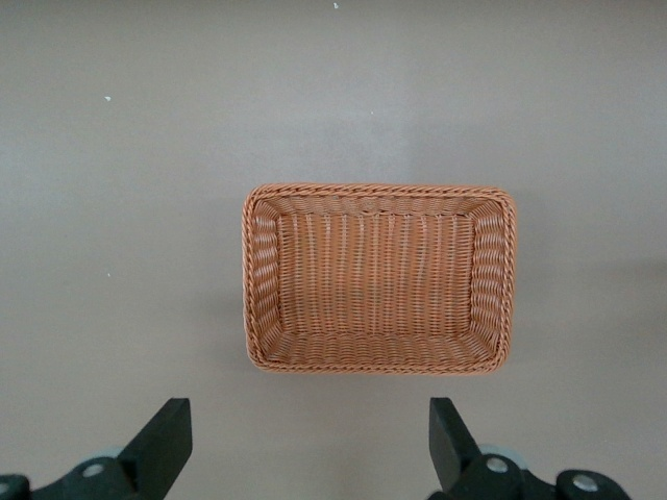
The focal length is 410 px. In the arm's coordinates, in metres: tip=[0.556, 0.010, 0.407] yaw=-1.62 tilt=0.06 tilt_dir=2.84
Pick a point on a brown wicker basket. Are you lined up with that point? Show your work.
Brown wicker basket: pixel (380, 278)
Where the gripper would land: (334, 255)
Gap right in the image ≈ 0.065 m
Gap up in the image ≈ -0.034 m
Image right, in the arm's axes = (cos(yaw), sin(yaw)) = (cos(-1.62), sin(-1.62)) = (-0.049, -0.999)
Image up, in the arm's axes = (-sin(yaw), cos(yaw)) = (0.999, -0.049)
Move = gap right * image right + gap up * image up = 0.065 * (-0.049, -0.999) + (-0.034) * (0.999, -0.049) = (-0.037, -0.063) m
Goal = tip + move = (0.556, 0.010) + (-0.037, -0.063) = (0.519, -0.053) m
Distance to move = sqrt((-0.037)^2 + (-0.063)^2) = 0.073 m
Lined up (within 0.02 m)? 0.073 >= 0.02, so no
